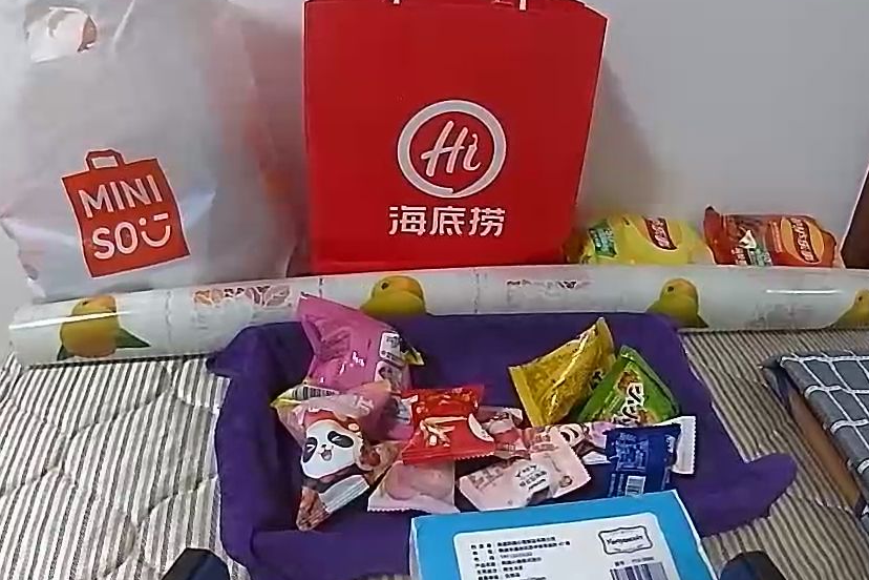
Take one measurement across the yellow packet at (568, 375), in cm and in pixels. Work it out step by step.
True size: about 7.8 cm
Endpoints: (522, 401), (613, 351)
Apparent size = sqrt((613 - 522)^2 + (401 - 351)^2) = 104 px
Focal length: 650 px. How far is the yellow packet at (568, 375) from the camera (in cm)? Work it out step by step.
Distance from the camera = focal length * true size / apparent size = 650 * 7.8 / 104 = 48.8 cm
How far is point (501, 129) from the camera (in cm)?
47.2
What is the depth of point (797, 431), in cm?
50.5
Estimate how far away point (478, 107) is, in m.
0.457
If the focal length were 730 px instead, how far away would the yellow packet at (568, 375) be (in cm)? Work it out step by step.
Distance from the camera = focal length * true size / apparent size = 730 * 7.8 / 104 = 54.8 cm
